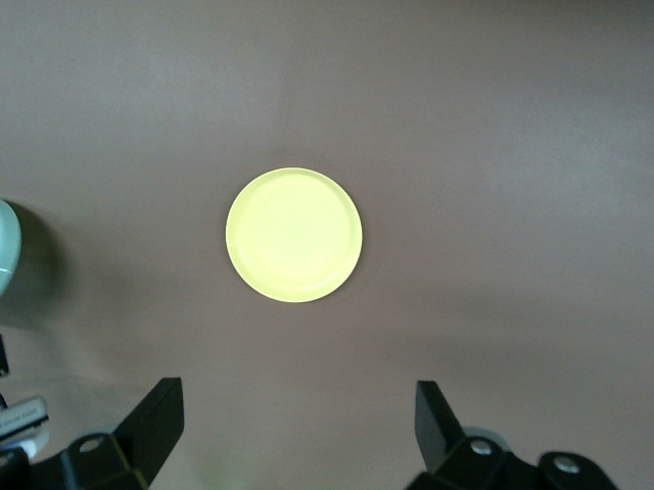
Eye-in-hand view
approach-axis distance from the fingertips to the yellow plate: 39.2 cm
